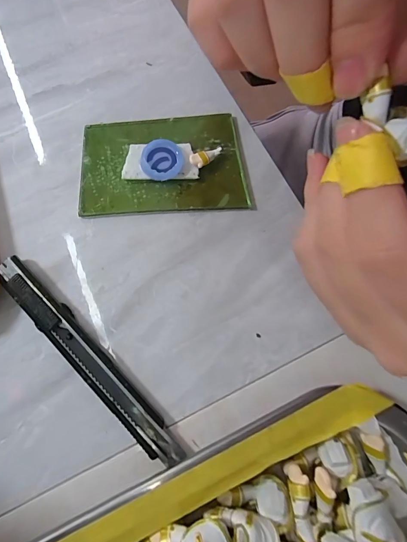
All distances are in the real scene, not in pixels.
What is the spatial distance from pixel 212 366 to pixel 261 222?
8.8cm

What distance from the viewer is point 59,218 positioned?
18.1cm

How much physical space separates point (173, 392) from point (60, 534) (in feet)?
0.229

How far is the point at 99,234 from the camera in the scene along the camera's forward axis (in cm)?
18.5

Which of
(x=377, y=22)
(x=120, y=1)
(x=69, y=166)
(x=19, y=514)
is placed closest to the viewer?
(x=377, y=22)

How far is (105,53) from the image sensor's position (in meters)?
0.197

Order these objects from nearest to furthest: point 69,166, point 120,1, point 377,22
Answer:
point 377,22 → point 69,166 → point 120,1

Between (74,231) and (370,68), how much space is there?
161 millimetres

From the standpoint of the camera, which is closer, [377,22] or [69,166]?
[377,22]

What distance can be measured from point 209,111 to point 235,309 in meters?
0.131

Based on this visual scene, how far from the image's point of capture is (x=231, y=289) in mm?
196

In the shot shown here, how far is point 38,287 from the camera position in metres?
0.168

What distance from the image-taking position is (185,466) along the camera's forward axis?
162mm

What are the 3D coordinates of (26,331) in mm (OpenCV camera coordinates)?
(-98, 31, 172)

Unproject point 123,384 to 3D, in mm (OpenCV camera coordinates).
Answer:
(-43, 54, 175)

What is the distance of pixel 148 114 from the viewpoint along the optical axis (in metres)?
0.197

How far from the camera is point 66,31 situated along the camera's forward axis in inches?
7.68

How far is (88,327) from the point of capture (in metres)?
0.178

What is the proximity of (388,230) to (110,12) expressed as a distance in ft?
0.822

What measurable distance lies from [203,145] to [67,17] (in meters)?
0.156

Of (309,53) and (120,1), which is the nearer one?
(309,53)

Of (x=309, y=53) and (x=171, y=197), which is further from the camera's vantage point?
(x=171, y=197)

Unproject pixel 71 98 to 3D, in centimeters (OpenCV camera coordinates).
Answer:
(-9.3, -12.2, 19.0)
